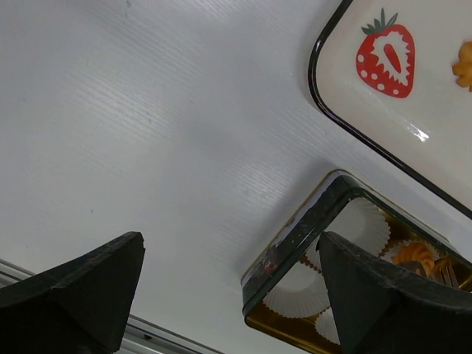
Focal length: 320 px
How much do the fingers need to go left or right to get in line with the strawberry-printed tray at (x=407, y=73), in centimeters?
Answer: Right 13.9 centimeters.
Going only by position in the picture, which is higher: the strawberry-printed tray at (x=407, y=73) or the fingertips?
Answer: The strawberry-printed tray at (x=407, y=73).
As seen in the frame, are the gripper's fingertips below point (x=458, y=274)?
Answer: No.
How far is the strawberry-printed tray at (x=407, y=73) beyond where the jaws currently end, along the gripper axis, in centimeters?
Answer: 16.2 centimeters.
